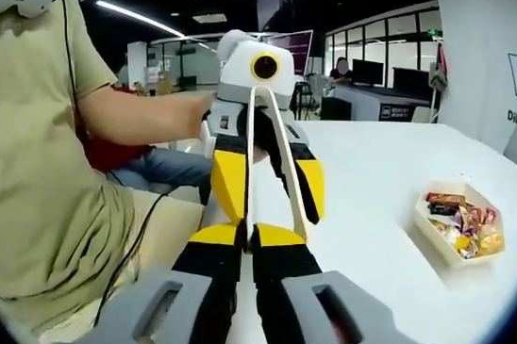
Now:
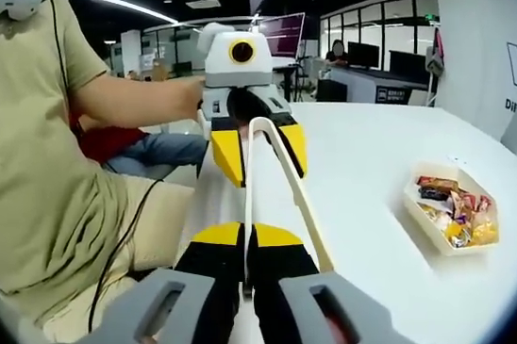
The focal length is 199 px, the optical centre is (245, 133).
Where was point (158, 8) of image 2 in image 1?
[165, 21]
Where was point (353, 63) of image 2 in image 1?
[357, 81]
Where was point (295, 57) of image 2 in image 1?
[303, 74]
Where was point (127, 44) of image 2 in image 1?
[133, 55]
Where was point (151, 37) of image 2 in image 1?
[157, 49]
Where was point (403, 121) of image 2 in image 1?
[411, 139]
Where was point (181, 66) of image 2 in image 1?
[186, 80]
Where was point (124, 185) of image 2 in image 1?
[130, 198]
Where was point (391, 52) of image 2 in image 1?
[395, 69]
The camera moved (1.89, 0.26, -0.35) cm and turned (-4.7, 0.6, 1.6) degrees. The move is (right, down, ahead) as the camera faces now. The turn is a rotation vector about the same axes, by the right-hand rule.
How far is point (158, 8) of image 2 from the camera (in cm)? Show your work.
Match in image 1: (165, 21)
Lens distortion: too large to triangulate
Depth by eye ~ 404.2 cm
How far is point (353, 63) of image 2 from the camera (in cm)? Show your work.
Match in image 1: (357, 81)
Lens distortion: too large to triangulate
Depth by eye ~ 257.6 cm
